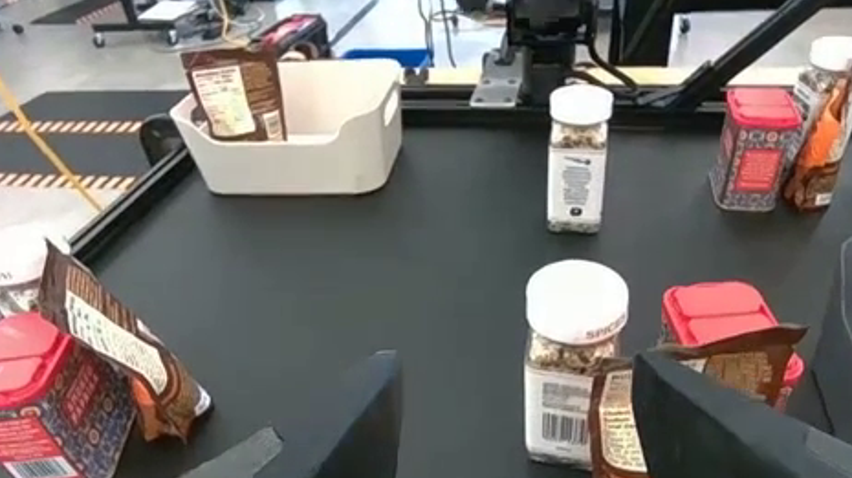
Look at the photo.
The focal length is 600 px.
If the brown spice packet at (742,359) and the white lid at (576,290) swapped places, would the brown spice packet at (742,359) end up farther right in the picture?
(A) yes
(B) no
(B) no
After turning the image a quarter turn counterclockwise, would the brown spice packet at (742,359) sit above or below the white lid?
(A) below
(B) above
(B) above
